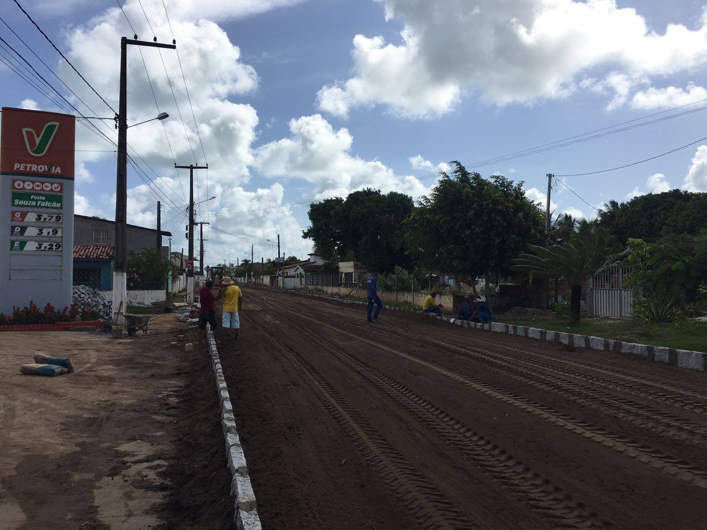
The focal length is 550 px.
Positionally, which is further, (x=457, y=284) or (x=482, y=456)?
(x=457, y=284)

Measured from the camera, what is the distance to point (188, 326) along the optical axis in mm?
19203

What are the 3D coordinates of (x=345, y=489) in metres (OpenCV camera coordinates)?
(-0.06, 1.82, 4.42)

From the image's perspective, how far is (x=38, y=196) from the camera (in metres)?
17.6

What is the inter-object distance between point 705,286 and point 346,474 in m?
16.0

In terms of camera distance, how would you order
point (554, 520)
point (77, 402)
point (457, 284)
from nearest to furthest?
1. point (554, 520)
2. point (77, 402)
3. point (457, 284)

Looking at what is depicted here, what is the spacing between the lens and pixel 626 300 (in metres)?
18.4

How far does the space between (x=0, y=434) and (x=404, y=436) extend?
444cm

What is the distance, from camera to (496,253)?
837 inches

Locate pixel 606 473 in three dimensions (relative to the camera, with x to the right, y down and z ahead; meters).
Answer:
(2.13, 1.76, 4.61)

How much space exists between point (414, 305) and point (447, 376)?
19.5 m

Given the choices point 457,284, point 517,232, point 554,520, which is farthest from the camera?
point 457,284

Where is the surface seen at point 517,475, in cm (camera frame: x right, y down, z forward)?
(139, 178, 461)

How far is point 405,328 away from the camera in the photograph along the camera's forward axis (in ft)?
57.3

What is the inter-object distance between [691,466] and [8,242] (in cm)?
1874

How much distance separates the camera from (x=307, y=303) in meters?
34.6

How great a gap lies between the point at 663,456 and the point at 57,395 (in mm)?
7757

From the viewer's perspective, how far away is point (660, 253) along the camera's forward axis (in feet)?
48.1

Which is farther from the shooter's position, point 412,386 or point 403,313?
point 403,313

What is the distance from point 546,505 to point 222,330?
45.3ft

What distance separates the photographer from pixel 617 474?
4590mm

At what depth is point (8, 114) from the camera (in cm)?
1741
